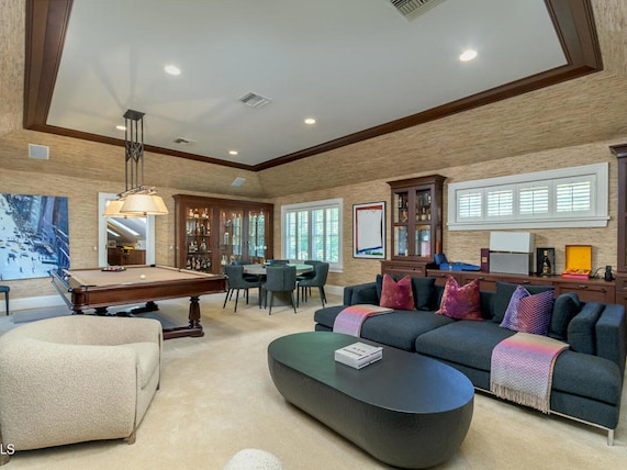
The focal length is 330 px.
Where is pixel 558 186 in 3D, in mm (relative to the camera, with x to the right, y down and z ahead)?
(3469, -690, 4603)

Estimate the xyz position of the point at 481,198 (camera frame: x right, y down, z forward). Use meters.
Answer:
(2.77, -0.60, 5.38)

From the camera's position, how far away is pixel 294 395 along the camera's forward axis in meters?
2.40

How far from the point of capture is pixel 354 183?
739 cm

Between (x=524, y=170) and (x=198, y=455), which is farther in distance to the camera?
(x=524, y=170)

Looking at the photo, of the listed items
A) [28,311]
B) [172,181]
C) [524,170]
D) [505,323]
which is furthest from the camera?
[172,181]

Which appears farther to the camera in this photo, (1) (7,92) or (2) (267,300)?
(2) (267,300)

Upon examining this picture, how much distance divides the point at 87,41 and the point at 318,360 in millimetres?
3380

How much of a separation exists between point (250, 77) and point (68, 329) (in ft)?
9.67

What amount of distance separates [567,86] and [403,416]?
3891 millimetres

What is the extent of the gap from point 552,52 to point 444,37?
113 centimetres

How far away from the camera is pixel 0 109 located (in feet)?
13.8

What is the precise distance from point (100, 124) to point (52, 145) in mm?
1219

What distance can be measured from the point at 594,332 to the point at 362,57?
306cm

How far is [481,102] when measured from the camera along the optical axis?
4086 millimetres

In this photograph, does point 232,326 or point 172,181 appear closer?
point 232,326

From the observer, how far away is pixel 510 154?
4987 millimetres

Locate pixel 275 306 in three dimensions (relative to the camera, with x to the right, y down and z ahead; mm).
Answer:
(-720, 1358, 6233)

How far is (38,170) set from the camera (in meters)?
6.13

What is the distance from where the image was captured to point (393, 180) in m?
6.42

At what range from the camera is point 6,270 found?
19.3 ft

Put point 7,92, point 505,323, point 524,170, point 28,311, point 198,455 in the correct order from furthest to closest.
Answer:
point 28,311 > point 524,170 > point 7,92 > point 505,323 > point 198,455

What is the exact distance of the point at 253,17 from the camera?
2.64 meters
